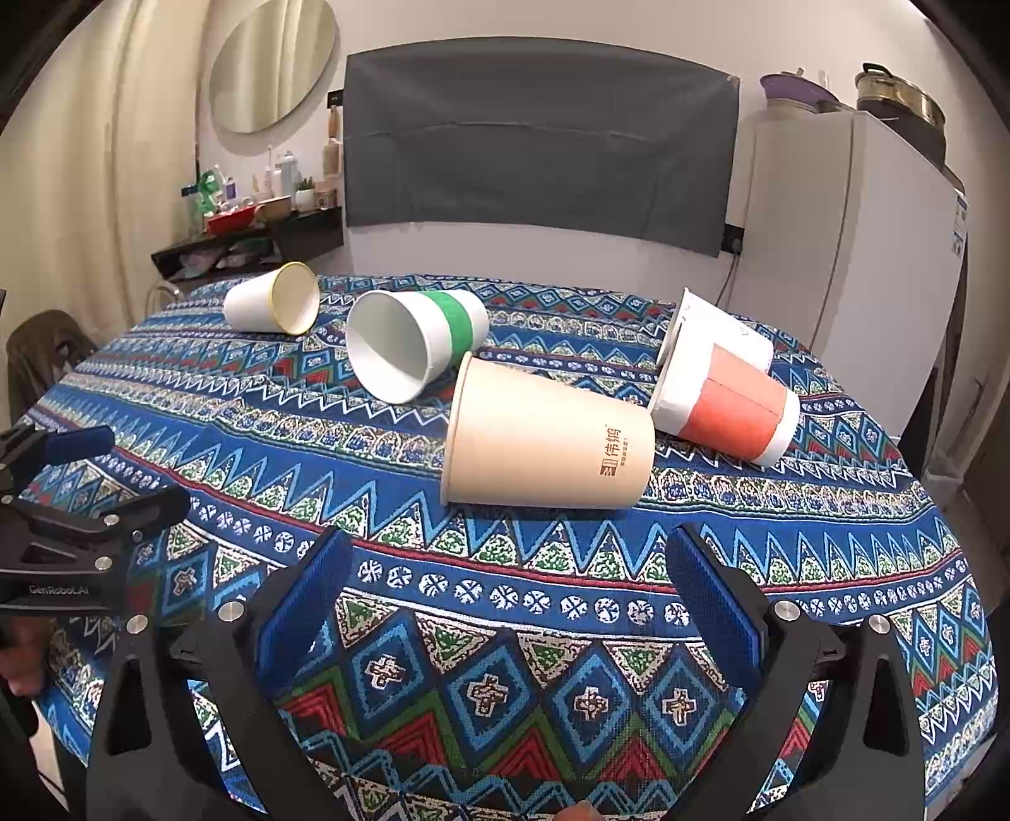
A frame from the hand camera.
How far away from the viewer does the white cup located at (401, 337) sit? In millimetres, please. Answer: Roughly 265 millimetres.
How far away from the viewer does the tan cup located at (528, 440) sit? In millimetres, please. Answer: Roughly 151 millimetres.
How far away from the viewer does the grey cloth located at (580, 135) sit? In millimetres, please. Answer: Roughly 836 millimetres.
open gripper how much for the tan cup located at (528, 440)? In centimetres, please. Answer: Roughly 5.3 centimetres.
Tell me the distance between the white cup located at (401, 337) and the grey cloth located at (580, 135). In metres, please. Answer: Roughly 0.959 metres.
